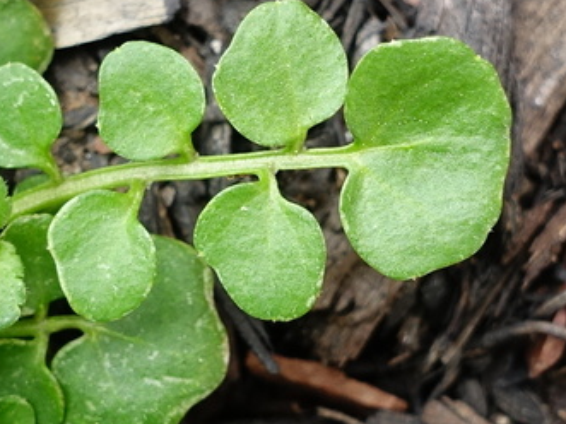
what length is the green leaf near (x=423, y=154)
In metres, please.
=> Approx. 0.02 meters.
